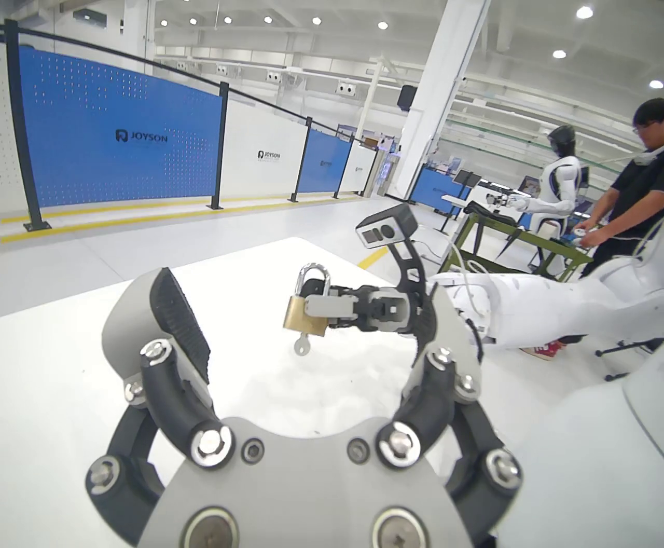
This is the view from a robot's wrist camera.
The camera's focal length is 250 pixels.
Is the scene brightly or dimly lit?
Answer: Brightly lit
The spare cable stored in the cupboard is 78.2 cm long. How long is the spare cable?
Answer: 78.2 cm
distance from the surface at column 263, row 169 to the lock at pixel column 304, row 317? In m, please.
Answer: approx 3.13 m
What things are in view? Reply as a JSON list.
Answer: ["robot grippers", "padlock", "key", "white table", "partition panels", "humanoid robot", "person", "green cart", "ceiling lights", "pillar"]
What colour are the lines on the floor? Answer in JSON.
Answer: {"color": "yellow"}
